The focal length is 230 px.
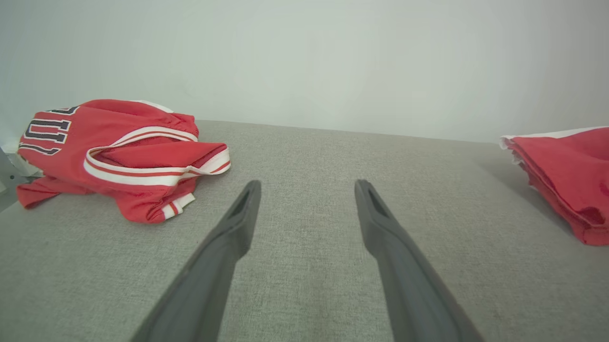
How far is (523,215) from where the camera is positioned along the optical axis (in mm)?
256

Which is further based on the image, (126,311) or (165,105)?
(165,105)

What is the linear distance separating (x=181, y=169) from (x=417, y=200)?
253mm

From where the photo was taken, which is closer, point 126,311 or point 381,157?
point 126,311

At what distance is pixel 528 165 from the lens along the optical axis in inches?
10.76

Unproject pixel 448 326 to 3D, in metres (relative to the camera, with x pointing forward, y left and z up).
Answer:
(0.053, -0.034, -0.035)

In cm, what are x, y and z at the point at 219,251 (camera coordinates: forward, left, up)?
(7.1, 2.7, -2.2)

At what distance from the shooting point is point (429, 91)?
0.56 meters

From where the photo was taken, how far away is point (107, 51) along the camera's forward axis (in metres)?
0.52

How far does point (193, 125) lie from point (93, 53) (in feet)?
1.55

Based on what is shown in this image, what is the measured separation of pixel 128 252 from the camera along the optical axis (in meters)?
0.19

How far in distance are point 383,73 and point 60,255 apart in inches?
24.30

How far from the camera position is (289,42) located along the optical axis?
51.0cm

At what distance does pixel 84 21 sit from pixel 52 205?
51.8 cm

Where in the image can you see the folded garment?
(566,161)

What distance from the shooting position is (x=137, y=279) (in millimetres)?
176

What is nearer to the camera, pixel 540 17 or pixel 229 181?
pixel 229 181

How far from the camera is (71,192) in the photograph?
0.25 meters
